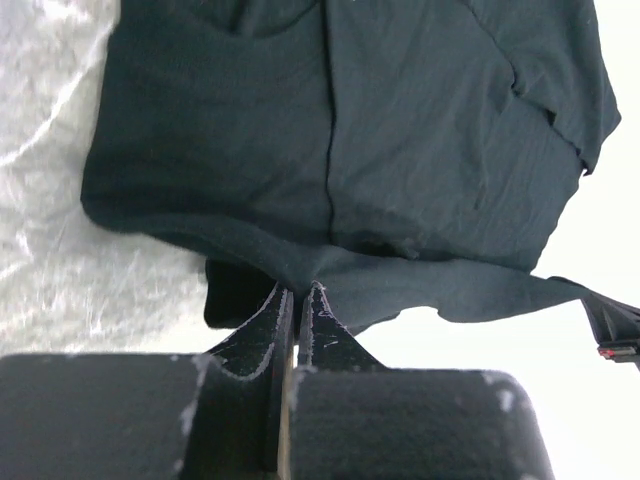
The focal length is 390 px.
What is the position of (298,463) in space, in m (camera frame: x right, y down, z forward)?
(-0.002, 0.017, 0.029)

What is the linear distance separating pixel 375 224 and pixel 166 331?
15.8 cm

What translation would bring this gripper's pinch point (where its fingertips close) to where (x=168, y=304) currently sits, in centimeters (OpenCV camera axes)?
(-7.2, 1.5, 5.4)

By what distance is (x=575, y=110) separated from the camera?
1.566 ft

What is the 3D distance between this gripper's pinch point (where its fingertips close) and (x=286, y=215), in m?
0.085

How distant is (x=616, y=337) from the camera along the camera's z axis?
54.3 centimetres

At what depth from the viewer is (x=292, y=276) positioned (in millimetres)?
146

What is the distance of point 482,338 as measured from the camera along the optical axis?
645mm

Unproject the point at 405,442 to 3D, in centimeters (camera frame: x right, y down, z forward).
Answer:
(0.7, 1.5, 3.0)

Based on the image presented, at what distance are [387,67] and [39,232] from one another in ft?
0.664

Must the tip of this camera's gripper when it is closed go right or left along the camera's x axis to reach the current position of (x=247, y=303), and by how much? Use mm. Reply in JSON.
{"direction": "left", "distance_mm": 26}

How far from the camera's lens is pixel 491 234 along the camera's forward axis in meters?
0.460

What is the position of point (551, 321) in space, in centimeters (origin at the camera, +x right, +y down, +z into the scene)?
(46.9, 15.9, 78.1)

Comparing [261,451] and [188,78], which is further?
[188,78]

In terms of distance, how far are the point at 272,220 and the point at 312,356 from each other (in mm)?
147

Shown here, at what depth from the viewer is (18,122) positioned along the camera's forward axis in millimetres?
132

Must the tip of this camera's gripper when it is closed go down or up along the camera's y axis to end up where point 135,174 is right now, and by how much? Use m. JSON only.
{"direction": "up", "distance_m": 0.046}

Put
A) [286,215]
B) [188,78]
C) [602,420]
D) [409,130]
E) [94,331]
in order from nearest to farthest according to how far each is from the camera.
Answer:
1. [188,78]
2. [94,331]
3. [286,215]
4. [409,130]
5. [602,420]

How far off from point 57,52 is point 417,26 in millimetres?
197

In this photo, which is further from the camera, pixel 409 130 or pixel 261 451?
pixel 409 130

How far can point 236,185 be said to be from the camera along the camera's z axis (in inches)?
7.79

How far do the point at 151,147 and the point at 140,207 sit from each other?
0.026 meters

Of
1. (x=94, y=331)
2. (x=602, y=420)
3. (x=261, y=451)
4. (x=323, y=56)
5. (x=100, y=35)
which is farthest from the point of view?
(x=602, y=420)

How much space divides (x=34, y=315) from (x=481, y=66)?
32.6 cm

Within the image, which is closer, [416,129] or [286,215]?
[286,215]

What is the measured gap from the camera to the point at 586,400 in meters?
0.748

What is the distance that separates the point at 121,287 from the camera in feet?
0.595
